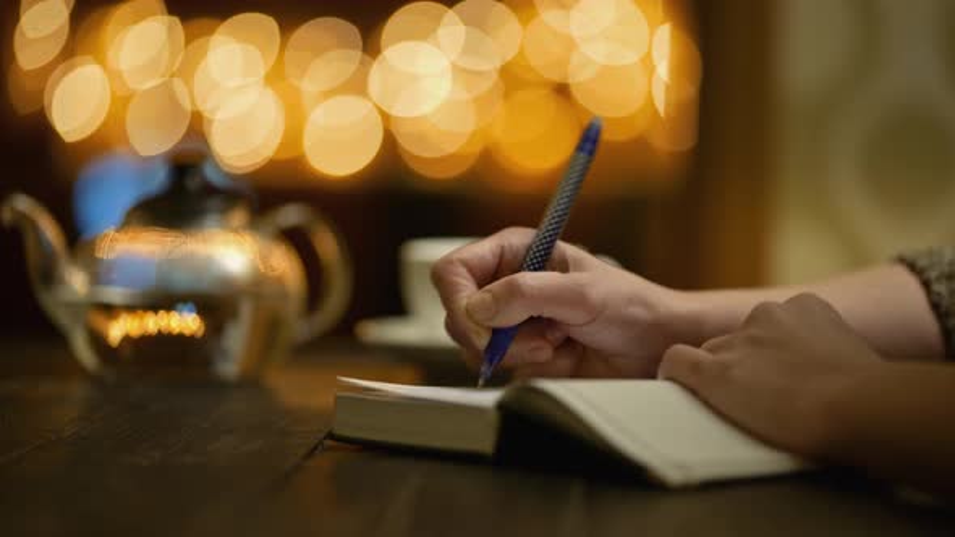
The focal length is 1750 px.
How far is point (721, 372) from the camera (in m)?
0.757
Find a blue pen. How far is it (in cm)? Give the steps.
Pixel: (546, 238)
Opposite edges: (478, 387), (598, 118)
Span in the image = √((598 - 478)² + (387 - 118)²) = 295 px
Actual span ≈ 15.2 cm
Distance = focal length × actual span / span in the image = 1750 × 15.2 / 295 = 90.2 cm
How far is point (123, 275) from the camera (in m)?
1.050
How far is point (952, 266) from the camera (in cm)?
100.2
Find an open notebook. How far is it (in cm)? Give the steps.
Pixel: (568, 410)
Opposite edges: (335, 403), (805, 465)
Span in the image = √((805 - 335)² + (465 - 403)²) = 474 px
Actual span ≈ 19.7 cm
Distance = focal length × actual span / span in the image = 1750 × 19.7 / 474 = 72.7 cm
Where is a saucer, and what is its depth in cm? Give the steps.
Pixel: (407, 337)
Opposite edges: (355, 327), (457, 346)
Span in the image = √((457 - 355)² + (346 - 327)²) = 104 px
Actual span ≈ 6.7 cm
Distance = focal length × actual span / span in the image = 1750 × 6.7 / 104 = 112.7 cm
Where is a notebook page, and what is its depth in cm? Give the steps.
Pixel: (669, 429)
Opposite edges: (533, 384), (798, 468)
Span in the image = √((798 - 533)² + (468 - 384)²) = 278 px
Actual span ≈ 11.4 cm
Distance = focal length × actual span / span in the image = 1750 × 11.4 / 278 = 71.8 cm
